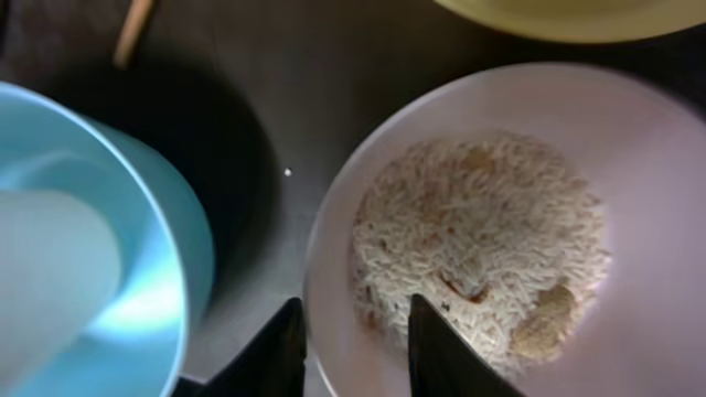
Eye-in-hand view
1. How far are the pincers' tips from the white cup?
Approx. 9.6 centimeters.
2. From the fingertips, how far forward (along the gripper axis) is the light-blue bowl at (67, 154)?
Approx. 5.5 centimeters.
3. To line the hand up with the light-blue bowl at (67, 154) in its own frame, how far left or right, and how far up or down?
Left: 10.6 centimeters / up: 3.0 centimeters.
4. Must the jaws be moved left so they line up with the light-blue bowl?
Yes.
